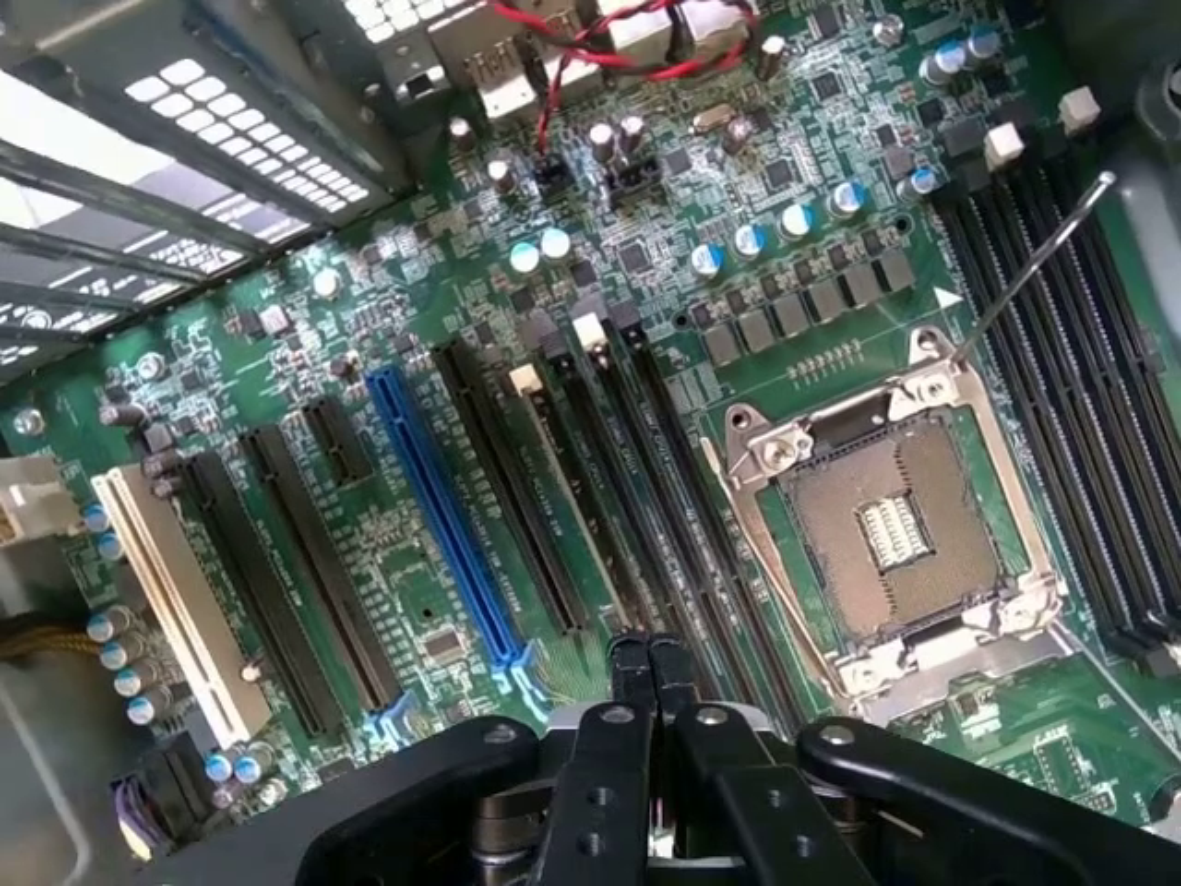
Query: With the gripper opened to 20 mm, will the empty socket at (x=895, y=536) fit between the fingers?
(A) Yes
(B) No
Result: (B)
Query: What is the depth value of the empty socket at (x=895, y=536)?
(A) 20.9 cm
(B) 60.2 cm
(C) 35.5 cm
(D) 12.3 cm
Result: (A)
